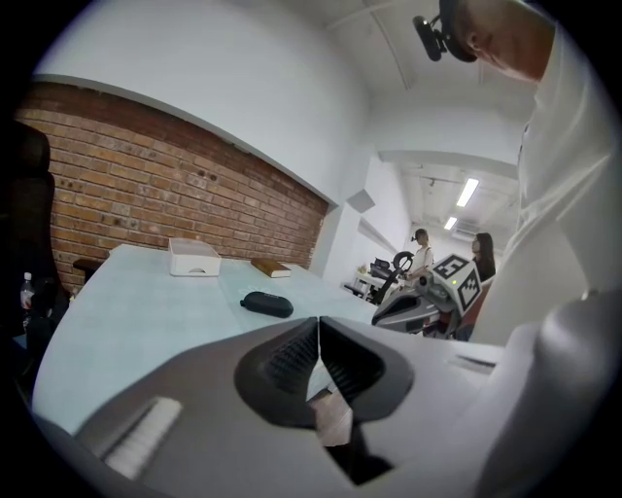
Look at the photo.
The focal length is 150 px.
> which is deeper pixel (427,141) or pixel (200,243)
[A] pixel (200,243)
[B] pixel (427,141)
B
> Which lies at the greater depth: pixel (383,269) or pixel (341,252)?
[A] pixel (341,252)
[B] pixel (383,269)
B
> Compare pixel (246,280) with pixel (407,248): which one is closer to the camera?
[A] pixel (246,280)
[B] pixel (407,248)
A
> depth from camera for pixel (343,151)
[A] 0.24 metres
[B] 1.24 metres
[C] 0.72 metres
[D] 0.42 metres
B
